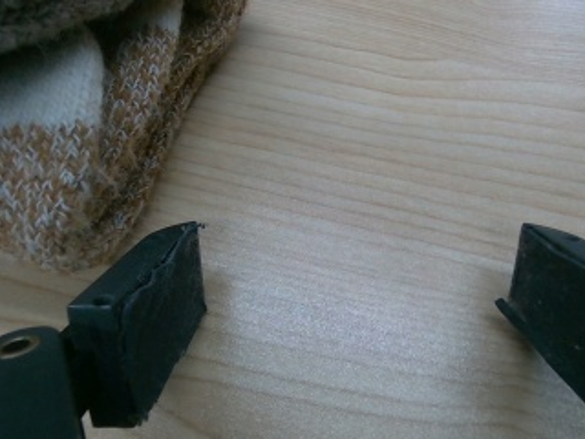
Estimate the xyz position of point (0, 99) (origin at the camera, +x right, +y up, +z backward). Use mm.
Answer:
(-55, 23, -79)

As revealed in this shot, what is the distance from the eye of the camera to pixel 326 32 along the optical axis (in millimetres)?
154

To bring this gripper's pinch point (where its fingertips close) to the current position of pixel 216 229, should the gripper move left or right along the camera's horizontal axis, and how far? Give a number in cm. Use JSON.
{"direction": "left", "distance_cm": 3.8}

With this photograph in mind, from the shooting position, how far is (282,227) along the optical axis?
4.45 inches

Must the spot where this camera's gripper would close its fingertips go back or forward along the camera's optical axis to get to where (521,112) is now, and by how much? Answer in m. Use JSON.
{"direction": "forward", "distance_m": 0.018}

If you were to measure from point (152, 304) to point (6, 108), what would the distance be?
0.159 ft

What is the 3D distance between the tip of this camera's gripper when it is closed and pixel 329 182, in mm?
20

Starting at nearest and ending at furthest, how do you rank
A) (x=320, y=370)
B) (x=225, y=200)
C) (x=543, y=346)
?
(x=543, y=346)
(x=320, y=370)
(x=225, y=200)

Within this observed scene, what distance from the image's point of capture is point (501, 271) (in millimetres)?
103

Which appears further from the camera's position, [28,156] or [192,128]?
[192,128]

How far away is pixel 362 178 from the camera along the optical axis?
12.0cm

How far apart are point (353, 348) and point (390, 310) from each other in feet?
0.04

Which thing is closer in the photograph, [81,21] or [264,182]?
[81,21]

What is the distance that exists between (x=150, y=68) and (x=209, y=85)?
0.05 meters

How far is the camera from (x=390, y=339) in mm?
96

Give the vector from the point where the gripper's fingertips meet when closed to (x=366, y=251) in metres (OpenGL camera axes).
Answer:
(0.003, -0.002, 0.004)

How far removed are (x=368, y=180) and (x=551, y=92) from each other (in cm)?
7.7

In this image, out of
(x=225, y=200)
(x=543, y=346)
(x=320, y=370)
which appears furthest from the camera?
(x=225, y=200)

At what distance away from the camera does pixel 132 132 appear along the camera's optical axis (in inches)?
3.73

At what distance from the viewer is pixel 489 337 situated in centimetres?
9.5

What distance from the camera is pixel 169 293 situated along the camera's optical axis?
2.89 inches

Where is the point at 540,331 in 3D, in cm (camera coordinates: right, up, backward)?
(4.9, -2.2, -7.4)

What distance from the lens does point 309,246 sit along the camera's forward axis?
110mm

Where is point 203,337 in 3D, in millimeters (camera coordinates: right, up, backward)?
(-22, -29, -99)

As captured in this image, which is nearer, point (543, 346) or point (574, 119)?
point (543, 346)

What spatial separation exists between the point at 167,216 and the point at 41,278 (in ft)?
0.12
